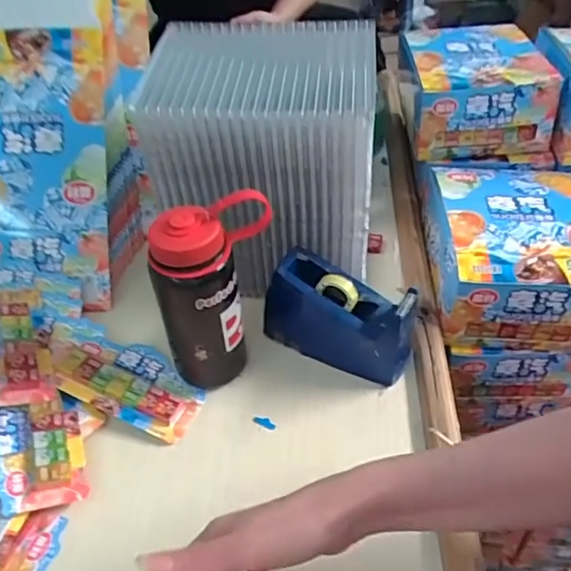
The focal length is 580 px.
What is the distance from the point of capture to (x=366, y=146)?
47.3 centimetres

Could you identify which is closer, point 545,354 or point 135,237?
point 545,354

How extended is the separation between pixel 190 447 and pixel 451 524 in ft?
0.754

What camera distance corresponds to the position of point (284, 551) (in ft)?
1.049

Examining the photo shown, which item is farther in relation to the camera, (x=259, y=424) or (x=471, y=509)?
(x=259, y=424)

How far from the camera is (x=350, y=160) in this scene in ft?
1.585

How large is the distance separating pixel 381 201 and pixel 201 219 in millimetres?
354

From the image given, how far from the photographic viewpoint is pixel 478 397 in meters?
0.631

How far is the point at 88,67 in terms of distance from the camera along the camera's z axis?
1.957 feet

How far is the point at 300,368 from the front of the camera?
0.552 meters

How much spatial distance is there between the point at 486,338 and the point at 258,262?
0.772 ft

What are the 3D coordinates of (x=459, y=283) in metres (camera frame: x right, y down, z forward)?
(0.160, -0.002, 0.535)

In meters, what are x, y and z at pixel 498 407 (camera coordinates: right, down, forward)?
(0.236, 0.134, 0.644)

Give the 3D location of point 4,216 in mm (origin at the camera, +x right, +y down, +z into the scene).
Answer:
(-293, -72, 607)

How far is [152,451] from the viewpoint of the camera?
1.606 ft

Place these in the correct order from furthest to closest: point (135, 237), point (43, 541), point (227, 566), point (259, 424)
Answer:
1. point (135, 237)
2. point (259, 424)
3. point (43, 541)
4. point (227, 566)

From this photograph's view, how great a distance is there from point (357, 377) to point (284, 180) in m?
0.191

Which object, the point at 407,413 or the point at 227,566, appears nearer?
the point at 227,566

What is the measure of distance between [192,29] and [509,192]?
36.0 cm

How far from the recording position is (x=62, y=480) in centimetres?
45.1

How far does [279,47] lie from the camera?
1.865 feet

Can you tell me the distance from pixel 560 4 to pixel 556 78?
1.749 m

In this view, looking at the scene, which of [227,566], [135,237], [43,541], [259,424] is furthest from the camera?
[135,237]
